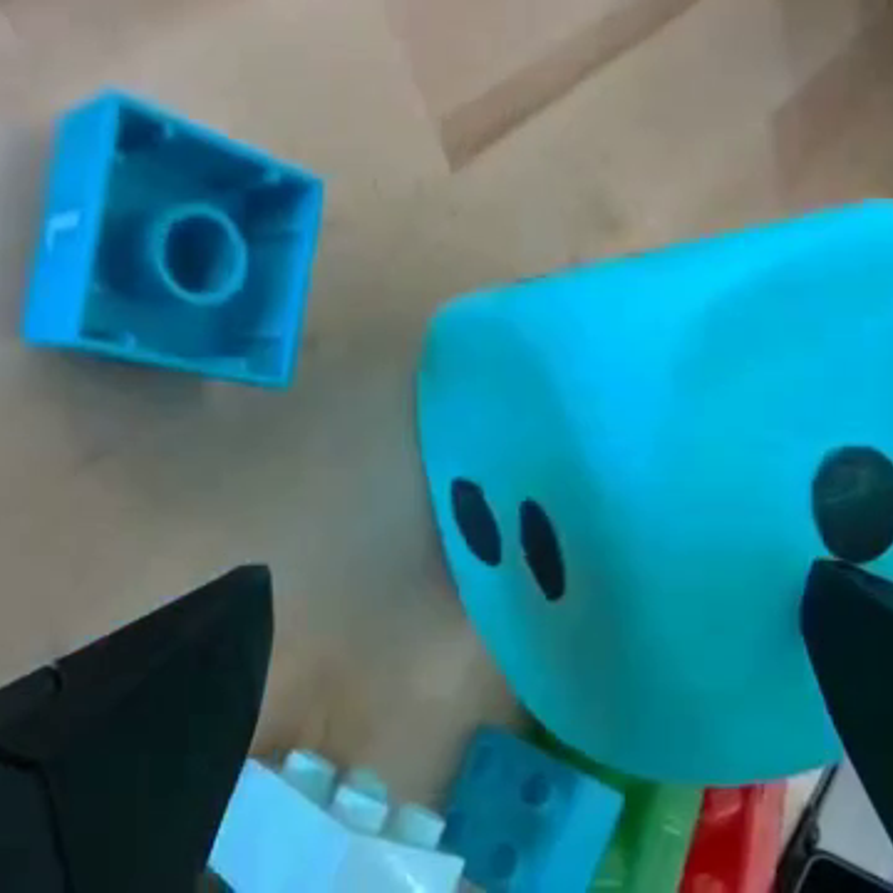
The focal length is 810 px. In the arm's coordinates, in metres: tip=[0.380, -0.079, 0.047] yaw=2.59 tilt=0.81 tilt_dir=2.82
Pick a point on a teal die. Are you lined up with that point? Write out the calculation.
Teal die: pixel (740, 499)
Where the gripper would land if it went straight down: (304, 516)
Error right in the picture ~ 0.018 m
Error up in the picture ~ 0.013 m
Picture right, in the arm's axes = (cos(yaw), sin(yaw)) = (cos(2.59), sin(2.59)) = (-0.852, 0.524)
Picture up, in the arm's axes = (-sin(yaw), cos(yaw)) = (-0.524, -0.852)
Move = error right * picture right + error up * picture up = 0.018 * (-0.852, 0.524) + 0.013 * (-0.524, -0.852) = (-0.022, -0.002) m
Goal = tip + move = (0.380, -0.079) + (-0.022, -0.002) = (0.358, -0.081) m
Distance to move = sqrt((-0.022)**2 + (-0.002)**2) = 0.022 m
Lined up (within 0.02 m)? 0.022 >= 0.02, so no
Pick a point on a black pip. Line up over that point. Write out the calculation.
Black pip: pixel (861, 504)
Where the gripper would land if it went straight down: (304, 516)
Error right in the picture ~ 0.037 m
Error up in the picture ~ 0.011 m
Picture right, in the arm's axes = (cos(yaw), sin(yaw)) = (cos(2.59), sin(2.59)) = (-0.852, 0.524)
Picture up, in the arm's axes = (-sin(yaw), cos(yaw)) = (-0.524, -0.852)
Move = error right * picture right + error up * picture up = 0.037 * (-0.852, 0.524) + 0.011 * (-0.524, -0.852) = (-0.037, 0.010) m
Goal = tip + move = (0.380, -0.079) + (-0.037, 0.010) = (0.343, -0.069) m
Distance to move = sqrt((-0.037)**2 + 0.010**2) = 0.038 m
Lined up already (within 0.02 m)? 0.038 >= 0.02, so no
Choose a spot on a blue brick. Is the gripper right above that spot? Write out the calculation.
Blue brick: pixel (174, 239)
Where the gripper would land if it went straight down: (304, 516)
Error right in the picture ~ -0.030 m
Error up in the picture ~ 0.049 m
Picture right, in the arm's axes = (cos(yaw), sin(yaw)) = (cos(2.59), sin(2.59)) = (-0.852, 0.524)
Picture up, in the arm's axes = (-sin(yaw), cos(yaw)) = (-0.524, -0.852)
Move = error right * picture right + error up * picture up = -0.030 * (-0.852, 0.524) + 0.049 * (-0.524, -0.852) = (0.000, -0.057) m
Goal = tip + move = (0.380, -0.079) + (0.000, -0.057) = (0.380, -0.136) m
Distance to move = sqrt(0.000**2 + (-0.057)**2) = 0.057 m
Lined up (within 0.02 m)? 0.057 >= 0.02, so no
